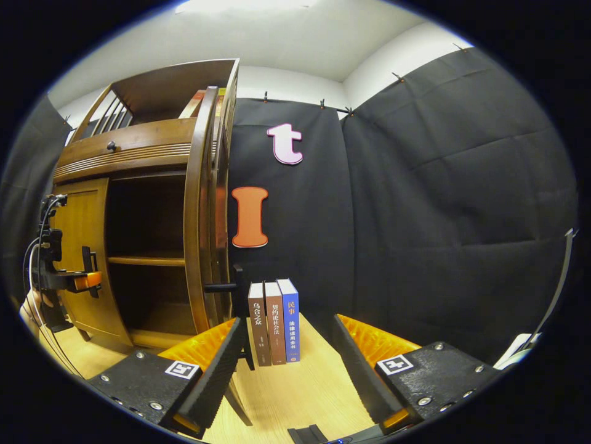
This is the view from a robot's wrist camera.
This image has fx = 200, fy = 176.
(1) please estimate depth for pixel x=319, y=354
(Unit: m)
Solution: I'd estimate 0.487 metres.
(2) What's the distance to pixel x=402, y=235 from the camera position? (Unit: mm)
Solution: Approximately 764 millimetres.
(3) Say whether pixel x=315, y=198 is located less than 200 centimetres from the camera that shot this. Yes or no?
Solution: Yes.
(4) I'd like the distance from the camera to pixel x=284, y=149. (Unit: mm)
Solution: The camera is 1025 millimetres from pixel x=284, y=149.
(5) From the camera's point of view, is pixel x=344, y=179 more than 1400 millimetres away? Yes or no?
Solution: No.
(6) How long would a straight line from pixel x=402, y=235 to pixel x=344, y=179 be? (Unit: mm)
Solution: About 490 millimetres apart.
